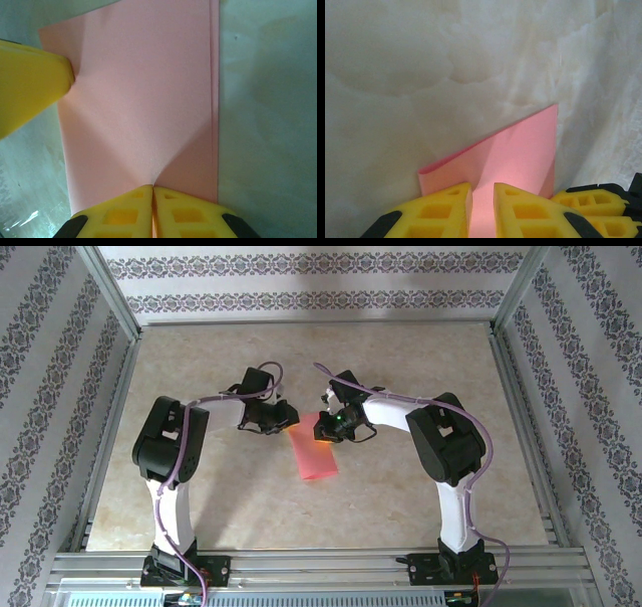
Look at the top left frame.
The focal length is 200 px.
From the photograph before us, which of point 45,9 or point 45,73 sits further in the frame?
point 45,9

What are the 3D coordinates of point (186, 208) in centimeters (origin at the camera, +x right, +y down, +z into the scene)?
(1.0, 3.2, 7.0)

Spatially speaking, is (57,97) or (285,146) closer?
(285,146)

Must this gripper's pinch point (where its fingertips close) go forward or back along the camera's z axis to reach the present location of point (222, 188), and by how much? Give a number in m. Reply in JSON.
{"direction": "back", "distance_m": 0.023}

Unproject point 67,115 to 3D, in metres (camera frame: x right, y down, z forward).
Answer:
(-0.054, -0.003, 0.115)

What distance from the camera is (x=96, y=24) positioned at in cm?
8.2

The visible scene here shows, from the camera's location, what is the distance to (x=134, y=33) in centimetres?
7.2

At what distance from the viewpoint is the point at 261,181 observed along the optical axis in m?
0.061

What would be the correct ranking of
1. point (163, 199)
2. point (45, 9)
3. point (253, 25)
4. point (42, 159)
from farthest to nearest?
point (42, 159) > point (45, 9) > point (163, 199) > point (253, 25)

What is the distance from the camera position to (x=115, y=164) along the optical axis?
10.2cm

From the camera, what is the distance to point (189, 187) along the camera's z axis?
0.257 feet

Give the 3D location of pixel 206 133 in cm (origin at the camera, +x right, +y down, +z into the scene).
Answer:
(1.6, 0.4, 6.7)

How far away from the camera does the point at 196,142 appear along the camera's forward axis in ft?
0.232

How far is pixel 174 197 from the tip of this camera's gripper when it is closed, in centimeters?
1.9

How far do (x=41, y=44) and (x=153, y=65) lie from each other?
80mm

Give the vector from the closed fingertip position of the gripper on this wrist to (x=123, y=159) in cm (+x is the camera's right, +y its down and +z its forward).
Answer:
(-1.8, -1.6, 0.4)

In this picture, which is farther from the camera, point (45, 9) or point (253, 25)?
point (45, 9)

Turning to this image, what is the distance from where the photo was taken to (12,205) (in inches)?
10.14

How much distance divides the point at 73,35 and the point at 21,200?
0.228 m

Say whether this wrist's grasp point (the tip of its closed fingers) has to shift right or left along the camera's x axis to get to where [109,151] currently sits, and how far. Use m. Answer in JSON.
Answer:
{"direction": "left", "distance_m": 0.026}

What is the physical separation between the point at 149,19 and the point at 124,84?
0.090 feet

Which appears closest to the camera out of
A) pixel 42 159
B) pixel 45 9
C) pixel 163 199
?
pixel 163 199

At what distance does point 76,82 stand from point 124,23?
44 millimetres

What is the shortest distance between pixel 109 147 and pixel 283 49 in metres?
0.083

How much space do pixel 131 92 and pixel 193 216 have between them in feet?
0.176

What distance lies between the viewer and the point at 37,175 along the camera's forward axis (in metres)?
0.174

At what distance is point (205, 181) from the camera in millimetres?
73
